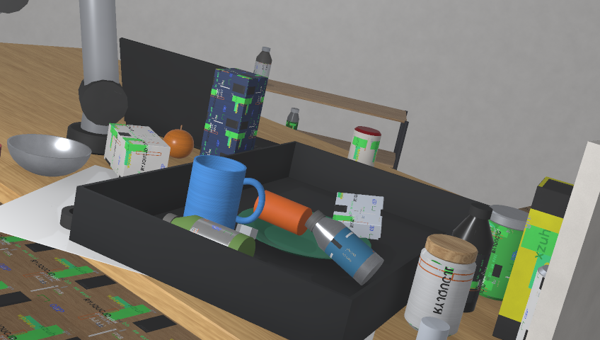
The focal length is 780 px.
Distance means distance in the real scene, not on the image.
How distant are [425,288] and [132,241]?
36.9 cm

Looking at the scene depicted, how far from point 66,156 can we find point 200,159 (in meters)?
0.30

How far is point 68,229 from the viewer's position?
106.1cm

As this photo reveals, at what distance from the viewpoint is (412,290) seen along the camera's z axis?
0.99 m

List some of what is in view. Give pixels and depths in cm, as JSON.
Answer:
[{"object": "jar", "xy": [441, 281], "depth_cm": 95.9}, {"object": "box", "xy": [360, 214], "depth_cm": 124.0}]

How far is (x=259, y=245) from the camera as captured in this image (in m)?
1.15

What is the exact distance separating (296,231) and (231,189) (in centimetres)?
13.1

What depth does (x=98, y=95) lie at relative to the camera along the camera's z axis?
140.2cm

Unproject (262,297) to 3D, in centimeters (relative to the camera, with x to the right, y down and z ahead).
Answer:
(-4.3, 14.6, 89.9)

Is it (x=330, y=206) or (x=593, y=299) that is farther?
(x=330, y=206)

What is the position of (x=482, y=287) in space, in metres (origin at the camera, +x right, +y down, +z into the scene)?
(0.268, 0.171, 1.146)

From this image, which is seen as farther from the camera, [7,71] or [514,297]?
[7,71]

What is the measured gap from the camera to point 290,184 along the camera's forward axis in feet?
4.91

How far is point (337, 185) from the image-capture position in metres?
1.50

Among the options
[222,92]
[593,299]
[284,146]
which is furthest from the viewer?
[284,146]

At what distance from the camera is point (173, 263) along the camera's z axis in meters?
0.95

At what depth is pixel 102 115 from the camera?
1.42 m

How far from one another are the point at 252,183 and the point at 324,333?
33.5cm
